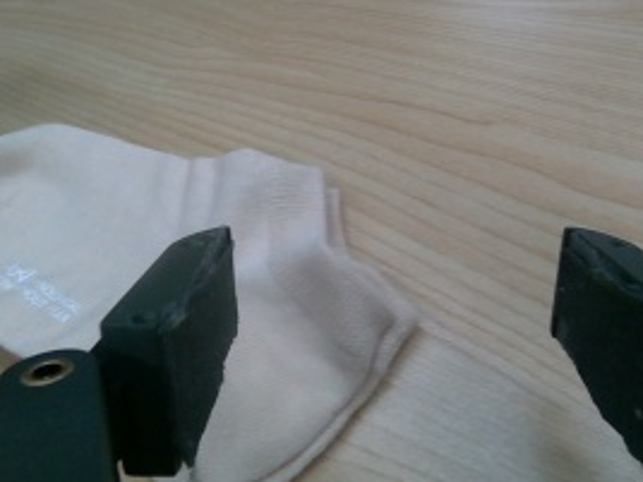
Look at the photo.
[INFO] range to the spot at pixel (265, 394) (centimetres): 13.2
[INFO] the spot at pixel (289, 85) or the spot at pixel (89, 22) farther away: spot at pixel (89, 22)
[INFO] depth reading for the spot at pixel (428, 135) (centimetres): 18.7
